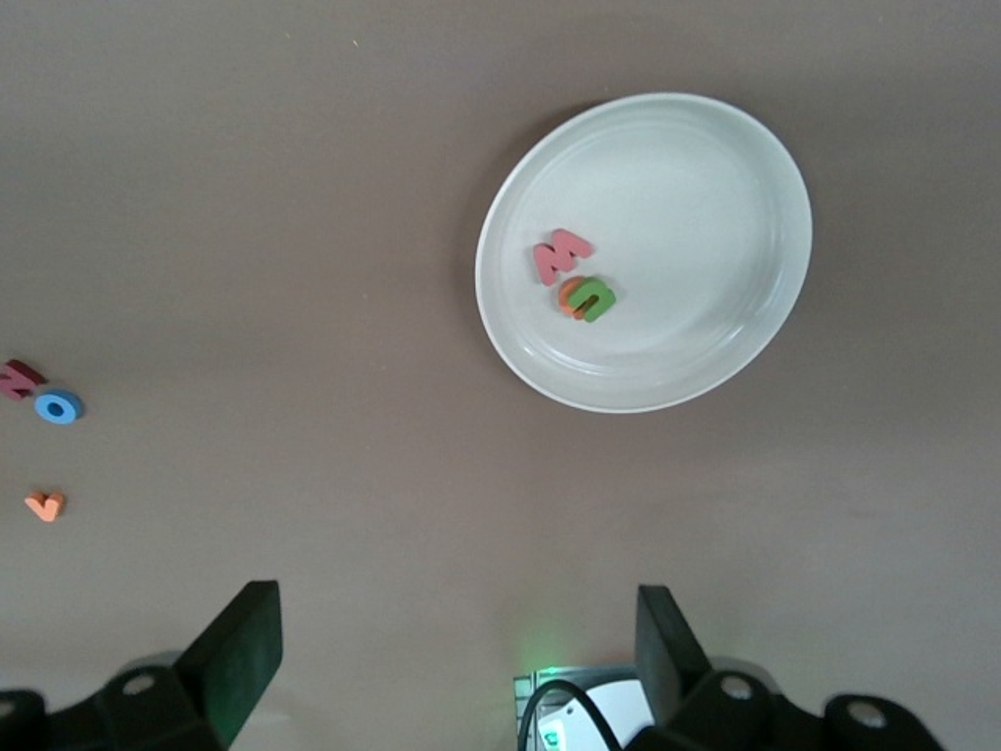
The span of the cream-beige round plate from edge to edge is 7.8 inches.
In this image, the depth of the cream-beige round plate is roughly 15.5 inches.
